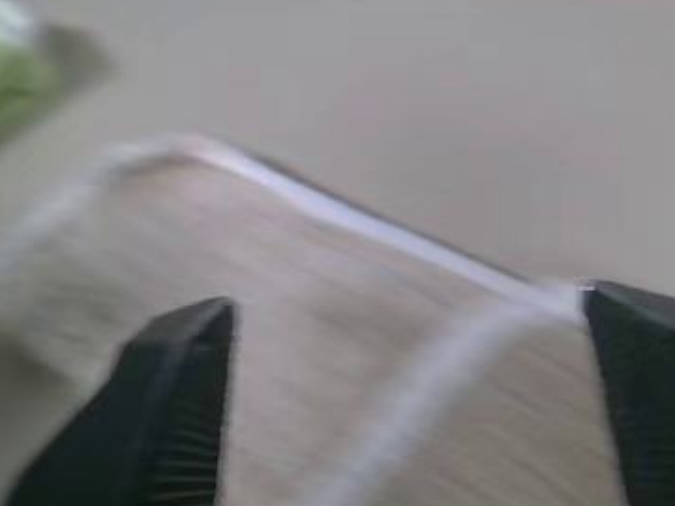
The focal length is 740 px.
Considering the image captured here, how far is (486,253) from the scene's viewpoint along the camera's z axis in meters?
0.215

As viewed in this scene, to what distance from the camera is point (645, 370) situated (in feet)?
0.268

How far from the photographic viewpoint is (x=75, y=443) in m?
0.067

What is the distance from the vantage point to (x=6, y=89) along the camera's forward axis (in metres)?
0.414

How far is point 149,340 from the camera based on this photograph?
83mm

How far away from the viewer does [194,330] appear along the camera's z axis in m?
0.084

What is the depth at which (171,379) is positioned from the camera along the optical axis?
7.3cm

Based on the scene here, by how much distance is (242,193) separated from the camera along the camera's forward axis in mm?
277
